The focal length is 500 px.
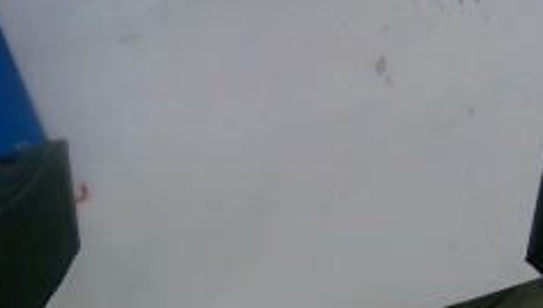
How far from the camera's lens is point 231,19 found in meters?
0.271

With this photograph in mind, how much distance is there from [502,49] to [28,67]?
10.55 inches

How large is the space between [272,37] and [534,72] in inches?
6.06

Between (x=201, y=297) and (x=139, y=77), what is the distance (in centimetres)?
14.2

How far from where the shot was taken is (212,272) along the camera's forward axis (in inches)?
12.27

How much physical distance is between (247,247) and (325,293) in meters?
0.059

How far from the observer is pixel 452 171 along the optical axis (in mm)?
306

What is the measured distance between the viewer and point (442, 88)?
0.291 m

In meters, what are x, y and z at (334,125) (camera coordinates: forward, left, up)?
(0.292, -0.036, 0.017)

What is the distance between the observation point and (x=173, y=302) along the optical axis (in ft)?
1.035

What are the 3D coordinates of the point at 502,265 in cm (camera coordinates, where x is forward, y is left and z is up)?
(32.5, -14.6, -7.0)

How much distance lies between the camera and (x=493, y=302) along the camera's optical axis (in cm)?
48.9

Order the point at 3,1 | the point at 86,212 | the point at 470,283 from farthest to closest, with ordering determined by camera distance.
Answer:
the point at 470,283, the point at 86,212, the point at 3,1

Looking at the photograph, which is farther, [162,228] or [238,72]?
[162,228]

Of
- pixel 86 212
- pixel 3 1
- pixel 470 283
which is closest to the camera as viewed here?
pixel 3 1

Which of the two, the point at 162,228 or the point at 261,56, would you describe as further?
the point at 162,228

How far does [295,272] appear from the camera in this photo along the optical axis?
0.316 m

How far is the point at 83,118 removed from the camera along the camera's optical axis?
0.918 feet

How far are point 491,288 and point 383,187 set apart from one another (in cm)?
10.1

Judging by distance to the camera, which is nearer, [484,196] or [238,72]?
[238,72]

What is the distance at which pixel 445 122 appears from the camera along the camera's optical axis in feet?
0.974

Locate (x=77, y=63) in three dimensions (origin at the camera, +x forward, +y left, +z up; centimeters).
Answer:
(27.1, 10.8, 5.1)

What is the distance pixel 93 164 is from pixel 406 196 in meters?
0.187
